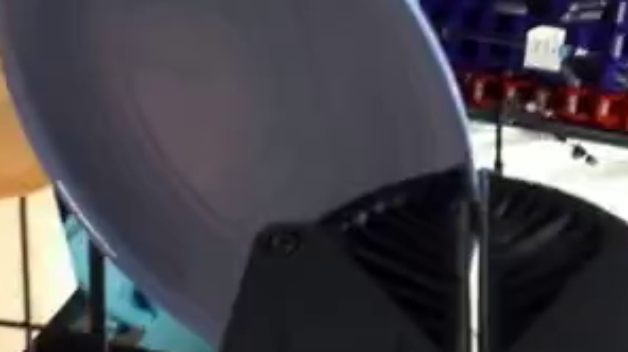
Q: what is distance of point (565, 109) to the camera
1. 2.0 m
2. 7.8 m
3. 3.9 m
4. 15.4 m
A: 3.
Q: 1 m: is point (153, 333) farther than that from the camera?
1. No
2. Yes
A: 2.
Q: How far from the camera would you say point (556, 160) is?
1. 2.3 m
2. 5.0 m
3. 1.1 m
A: 1.
